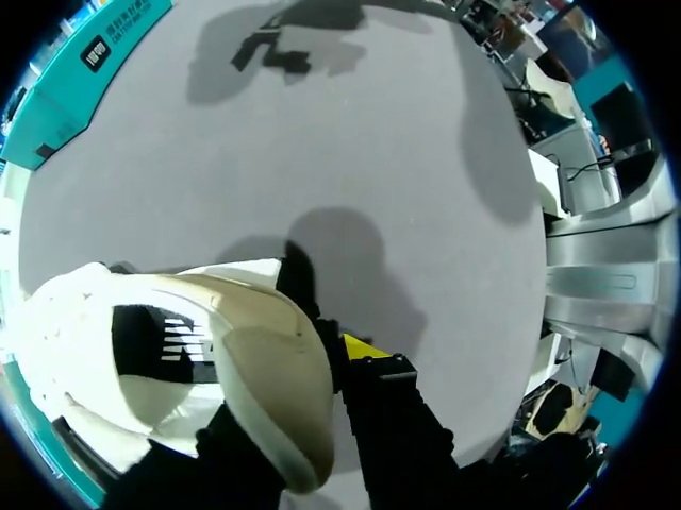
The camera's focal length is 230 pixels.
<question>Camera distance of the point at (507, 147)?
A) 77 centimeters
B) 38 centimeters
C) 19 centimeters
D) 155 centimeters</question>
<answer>C</answer>
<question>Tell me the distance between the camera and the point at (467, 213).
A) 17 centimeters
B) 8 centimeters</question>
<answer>A</answer>
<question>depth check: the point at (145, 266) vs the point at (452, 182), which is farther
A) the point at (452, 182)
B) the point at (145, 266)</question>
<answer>A</answer>
